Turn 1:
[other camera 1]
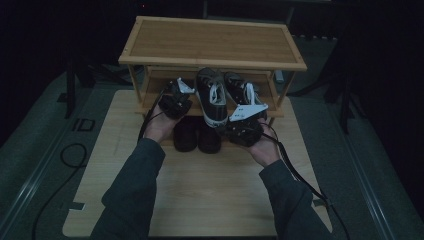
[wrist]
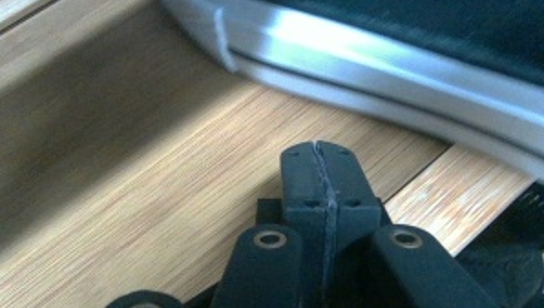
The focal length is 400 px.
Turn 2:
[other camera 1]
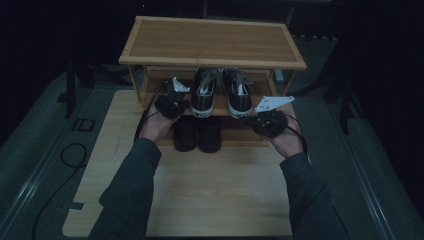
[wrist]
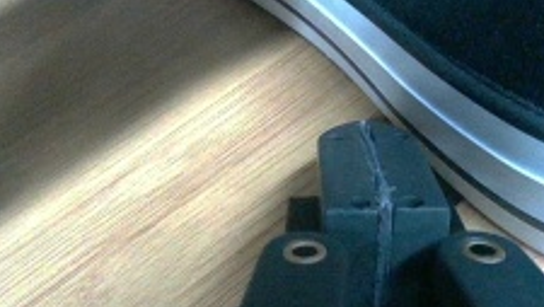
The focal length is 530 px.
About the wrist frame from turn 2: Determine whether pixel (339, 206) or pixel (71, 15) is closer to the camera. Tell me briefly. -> Closer: pixel (339, 206)
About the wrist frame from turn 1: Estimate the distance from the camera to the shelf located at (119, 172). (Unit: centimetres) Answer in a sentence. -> Its depth is about 13.5 centimeters.
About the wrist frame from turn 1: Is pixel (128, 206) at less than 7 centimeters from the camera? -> No
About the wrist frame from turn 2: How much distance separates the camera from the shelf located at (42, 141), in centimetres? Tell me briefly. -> 14.3 centimeters or so.
